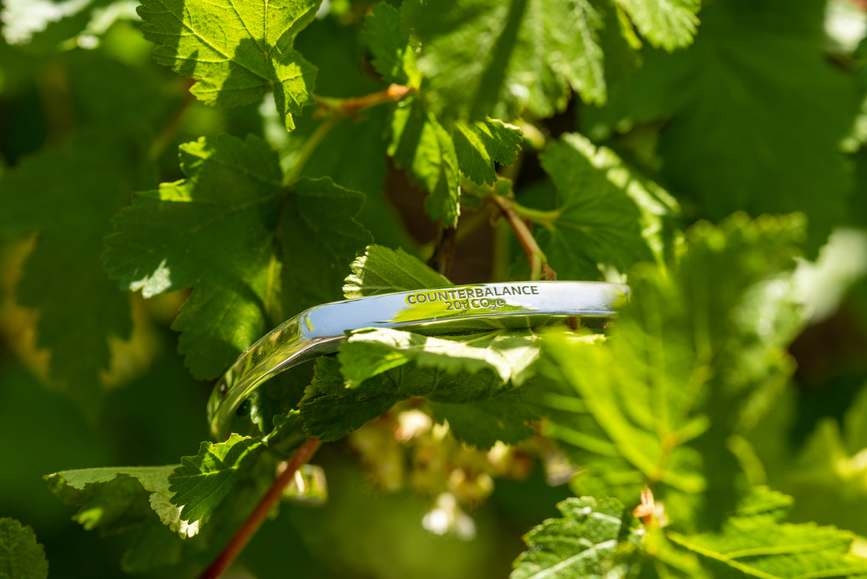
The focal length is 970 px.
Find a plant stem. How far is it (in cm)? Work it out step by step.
Pixel: (359, 101)
Edge pixels: (313, 113), (414, 89)
Apparent size = √((414 - 313)² + (113 - 89)²) = 104 px
Real size ≈ 1.9 cm
Distance = focal length · real size / apparent size = 970 · 1.9 / 104 = 17.7 cm
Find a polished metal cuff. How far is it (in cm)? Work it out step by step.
Pixel: (409, 317)
Edge pixels: (212, 393), (624, 285)
Apparent size = √((624 - 212)² + (393 - 285)²) = 426 px
Real size ≈ 5.9 cm
Distance = focal length · real size / apparent size = 970 · 5.9 / 426 = 13.4 cm
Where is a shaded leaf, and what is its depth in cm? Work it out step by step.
Pixel: (678, 371)
Edge pixels: (602, 491), (779, 218)
Apparent size = √((779 - 602)² + (491 - 218)²) = 325 px
Real size ≈ 3.8 cm
Distance = focal length · real size / apparent size = 970 · 3.8 / 325 = 11.3 cm
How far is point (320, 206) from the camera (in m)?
0.15
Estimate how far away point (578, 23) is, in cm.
13.3
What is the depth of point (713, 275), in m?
0.11
